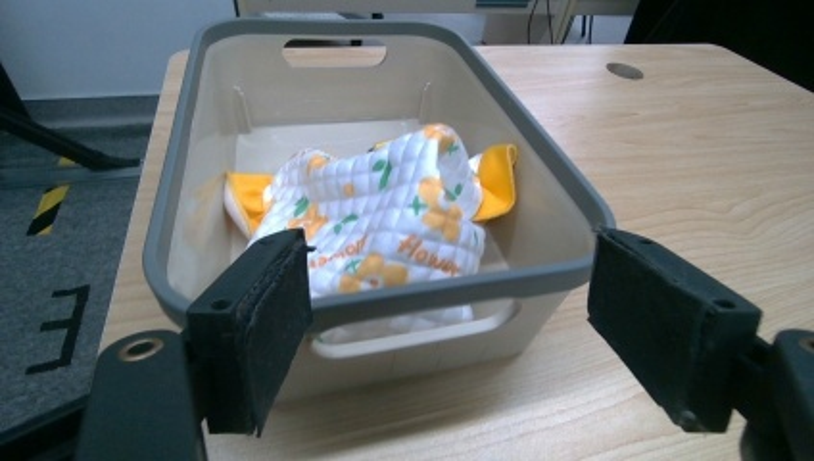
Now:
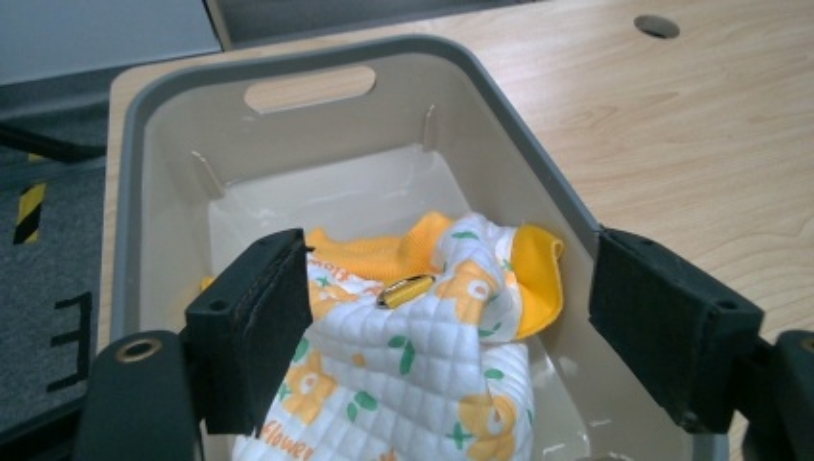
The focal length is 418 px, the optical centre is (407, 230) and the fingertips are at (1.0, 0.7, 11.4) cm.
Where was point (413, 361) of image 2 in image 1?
[389, 175]
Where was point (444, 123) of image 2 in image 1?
[437, 97]
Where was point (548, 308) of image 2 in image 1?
[503, 204]
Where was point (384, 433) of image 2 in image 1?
[362, 228]
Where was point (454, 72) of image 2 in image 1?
[448, 52]
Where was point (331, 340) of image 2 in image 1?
[328, 180]
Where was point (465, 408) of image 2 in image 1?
[423, 187]
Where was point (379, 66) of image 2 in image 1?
[390, 43]
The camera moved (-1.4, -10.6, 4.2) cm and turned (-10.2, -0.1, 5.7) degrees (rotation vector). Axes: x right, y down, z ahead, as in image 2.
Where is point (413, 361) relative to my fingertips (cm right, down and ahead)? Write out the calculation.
In image 1: (389, 175)
Lens distortion: small
With the camera's turn undone = (389, 175) rotated by (10.2, 0.1, -5.7) degrees = (380, 99)
Parallax in y = 99 - 361 = -262 px
Pixels from centre = 99 - 230 = -131 px
Depth = (focal length * move down - pixels from centre * move ahead) / parallax = (418 * (-10.6) - (-131) * 4.2) / (-262) = (-4430.8 - (-550.2)) / (-262) = -3880.6 / (-262) = 14.8 cm
Right of the camera = (x - centre x) * depth / focal length = (413 - 407) * 14.8 / 418 = 0.2 cm
Down from the camera = (y - centre y) * depth / focal length = (361 - 230) * 14.8 / 418 = 4.6 cm
From the fingertips = (right, down, depth) - fingertips = (0.2, 4.6, 14.8) - (1.0, 0.7, 11.4) = (-0.8, 3.9, 3.4) cm
Is that point where the fingertips would close? no
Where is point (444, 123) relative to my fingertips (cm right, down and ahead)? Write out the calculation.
In image 1: (437, 97)
Lens distortion: small
With the camera's turn undone = (437, 97) rotated by (10.2, 0.1, -5.7) degrees = (422, 7)
Parallax in y = 7 - 123 = -116 px
Pixels from centre = 7 - 230 = -223 px
Depth = (focal length * move down - pixels from centre * move ahead) / parallax = (418 * (-10.6) - (-223) * 4.2) / (-116) = (-4430.8 - (-936.6)) / (-116) = -3494.2 / (-116) = 30.1 cm
Right of the camera = (x - centre x) * depth / focal length = (444 - 407) * 30.1 / 418 = 2.7 cm
Down from the camera = (y - centre y) * depth / focal length = (123 - 230) * 30.1 / 418 = -7.7 cm
From the fingertips = (right, down, depth) - fingertips = (2.7, -7.7, 30.1) - (1.0, 0.7, 11.4) = (1.7, -8.4, 18.7) cm
Is that point where the fingertips would close? no
